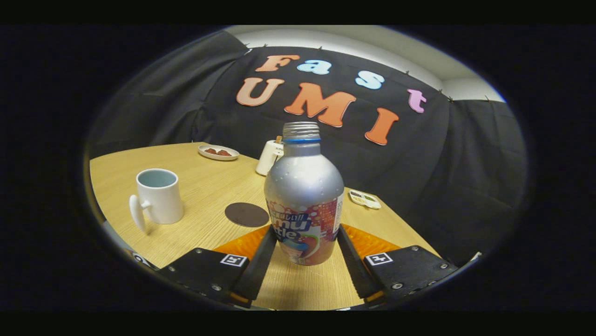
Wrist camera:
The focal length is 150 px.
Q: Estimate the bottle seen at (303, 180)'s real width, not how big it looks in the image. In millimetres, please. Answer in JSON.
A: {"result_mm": 63}
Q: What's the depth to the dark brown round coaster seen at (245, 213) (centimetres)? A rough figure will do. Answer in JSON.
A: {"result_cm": 33}
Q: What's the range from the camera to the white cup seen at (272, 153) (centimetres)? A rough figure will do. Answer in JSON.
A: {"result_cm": 63}
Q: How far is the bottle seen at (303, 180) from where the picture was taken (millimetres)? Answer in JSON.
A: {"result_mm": 105}
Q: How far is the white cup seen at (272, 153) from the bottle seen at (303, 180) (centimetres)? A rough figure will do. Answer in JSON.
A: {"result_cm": 54}
